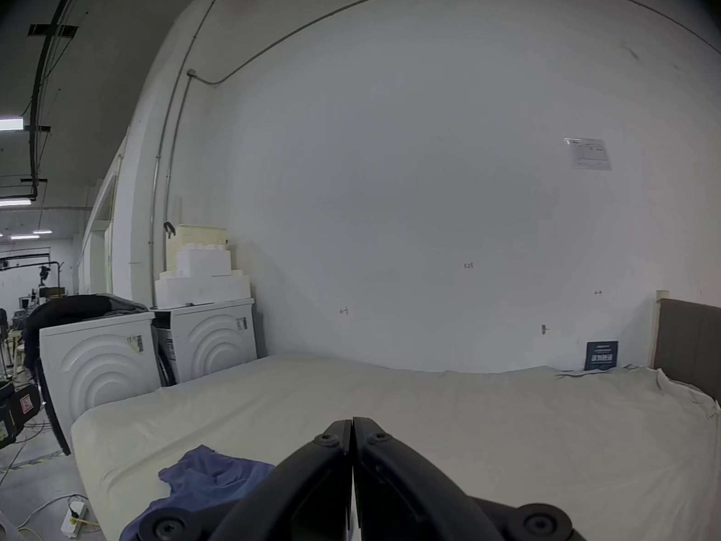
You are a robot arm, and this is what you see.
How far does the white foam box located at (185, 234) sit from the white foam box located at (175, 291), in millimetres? approx 430 mm
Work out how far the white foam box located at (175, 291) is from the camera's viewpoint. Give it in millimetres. About 1101 mm.
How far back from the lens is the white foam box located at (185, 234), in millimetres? The depth is 1304 mm.
